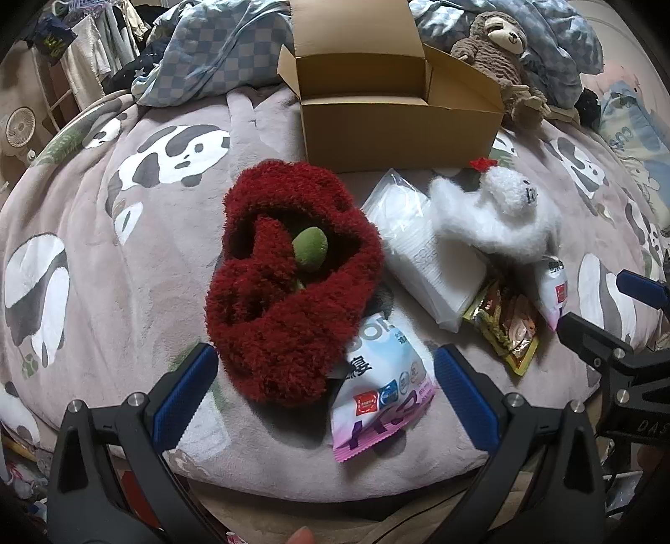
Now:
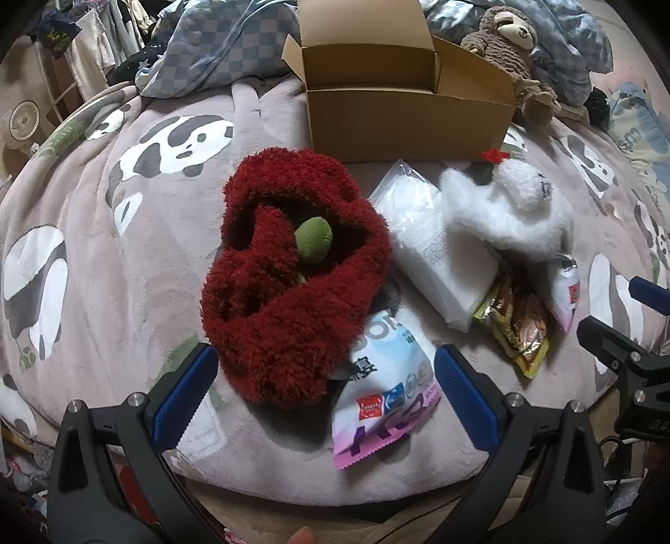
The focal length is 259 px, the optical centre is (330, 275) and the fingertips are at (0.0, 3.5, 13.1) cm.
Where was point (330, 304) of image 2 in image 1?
[327, 309]
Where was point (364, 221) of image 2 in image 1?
[357, 230]
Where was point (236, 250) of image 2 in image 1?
[238, 259]
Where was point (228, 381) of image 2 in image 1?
[232, 383]
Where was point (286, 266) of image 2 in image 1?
[286, 274]
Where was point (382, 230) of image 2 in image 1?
[375, 239]
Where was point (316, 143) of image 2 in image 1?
[310, 154]
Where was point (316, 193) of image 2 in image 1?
[312, 205]
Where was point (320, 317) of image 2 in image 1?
[319, 320]
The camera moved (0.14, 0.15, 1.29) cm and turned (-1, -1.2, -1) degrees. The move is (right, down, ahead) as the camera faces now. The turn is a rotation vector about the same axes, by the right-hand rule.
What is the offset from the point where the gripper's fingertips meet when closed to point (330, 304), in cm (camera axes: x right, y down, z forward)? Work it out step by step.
Match in image 1: (327, 309)
Lens distortion: small
Corrected for the turn = (327, 309) rotated by (1, 1.2, 1) degrees = (332, 304)
Disparity in x = 332 - 330 = 2 px, too small to triangulate
Depth: about 14.8 cm
Right of the camera = (x - centre x) * depth / focal length = (330 - 330) * 14.8 / 259 = 0.0 cm
Down from the camera = (y - centre y) * depth / focal length = (304 - 275) * 14.8 / 259 = 1.7 cm
From the fingertips = (right, down, depth) - fingertips = (0.0, 1.7, 14.8) - (0.0, 3.5, 13.1) = (0.0, -1.8, 1.7) cm
If I closed now, would that point be between the fingertips? no
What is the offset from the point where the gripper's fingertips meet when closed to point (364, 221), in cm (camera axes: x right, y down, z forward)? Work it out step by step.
Match in image 1: (357, 230)
Lens distortion: small
Corrected for the turn = (357, 230) rotated by (1, 1.2, 1) degrees = (363, 226)
Disparity in y = 226 - 221 = 5 px, too small to triangulate
Depth: about 17.3 cm
Right of the camera = (x - centre x) * depth / focal length = (364 - 330) * 17.3 / 259 = 2.3 cm
Down from the camera = (y - centre y) * depth / focal length = (221 - 275) * 17.3 / 259 = -3.6 cm
From the fingertips = (right, down, depth) - fingertips = (2.3, -3.6, 17.3) - (0.0, 3.5, 13.1) = (2.3, -7.1, 4.2) cm
If I closed now, would that point be between the fingertips? no
